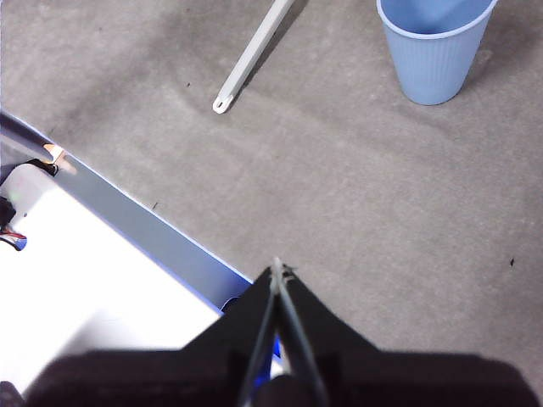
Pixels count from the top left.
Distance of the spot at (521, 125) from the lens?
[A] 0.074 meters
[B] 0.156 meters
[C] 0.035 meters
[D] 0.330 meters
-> D
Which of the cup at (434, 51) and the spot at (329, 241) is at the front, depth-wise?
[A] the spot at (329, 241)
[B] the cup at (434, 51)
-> B
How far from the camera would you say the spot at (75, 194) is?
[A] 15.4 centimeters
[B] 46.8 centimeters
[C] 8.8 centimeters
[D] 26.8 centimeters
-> B
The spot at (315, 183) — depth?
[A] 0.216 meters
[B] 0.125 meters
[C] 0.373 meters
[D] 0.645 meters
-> C
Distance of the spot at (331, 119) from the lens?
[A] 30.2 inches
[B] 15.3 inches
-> B
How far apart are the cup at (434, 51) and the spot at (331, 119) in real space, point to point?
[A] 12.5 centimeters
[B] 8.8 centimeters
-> A
